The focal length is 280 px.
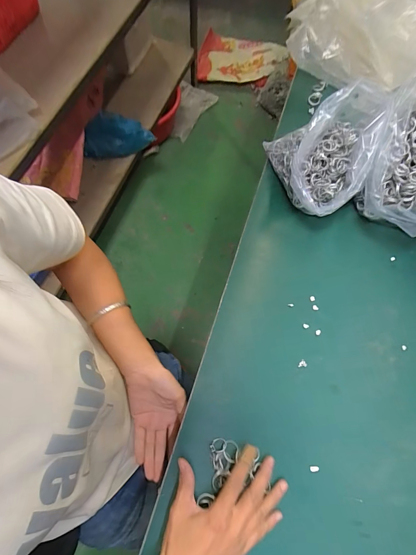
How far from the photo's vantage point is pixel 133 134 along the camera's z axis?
1162mm

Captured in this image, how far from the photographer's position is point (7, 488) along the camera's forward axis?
0.550 ft

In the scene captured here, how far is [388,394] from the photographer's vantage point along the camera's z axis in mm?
369

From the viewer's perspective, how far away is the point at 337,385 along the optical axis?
37.0 cm

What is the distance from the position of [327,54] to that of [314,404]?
618 millimetres

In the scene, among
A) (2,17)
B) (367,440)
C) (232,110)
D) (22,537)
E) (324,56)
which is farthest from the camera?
(232,110)

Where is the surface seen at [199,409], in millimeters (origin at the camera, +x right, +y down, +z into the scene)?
(-11, 178, 350)

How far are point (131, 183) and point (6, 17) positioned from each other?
66.2 centimetres

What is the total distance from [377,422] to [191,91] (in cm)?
168.5

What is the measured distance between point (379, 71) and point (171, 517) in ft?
2.624

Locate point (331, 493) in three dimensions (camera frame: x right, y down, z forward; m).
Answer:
(0.148, 0.261, 0.312)

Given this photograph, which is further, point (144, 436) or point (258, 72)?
point (258, 72)

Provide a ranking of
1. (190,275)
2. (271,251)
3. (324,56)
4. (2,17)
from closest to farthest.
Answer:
(271,251)
(324,56)
(2,17)
(190,275)

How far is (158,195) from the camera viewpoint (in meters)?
1.365

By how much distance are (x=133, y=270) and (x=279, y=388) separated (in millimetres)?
951

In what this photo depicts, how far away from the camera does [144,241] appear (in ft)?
4.124

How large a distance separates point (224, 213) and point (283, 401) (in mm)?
1092

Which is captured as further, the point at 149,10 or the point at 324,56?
the point at 149,10

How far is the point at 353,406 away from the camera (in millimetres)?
360

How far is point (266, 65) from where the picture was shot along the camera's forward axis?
61.98 inches

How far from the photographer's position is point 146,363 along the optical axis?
0.368 metres

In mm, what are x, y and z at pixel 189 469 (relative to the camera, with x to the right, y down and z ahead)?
(-21, 219, 288)

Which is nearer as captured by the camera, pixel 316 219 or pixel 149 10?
pixel 316 219
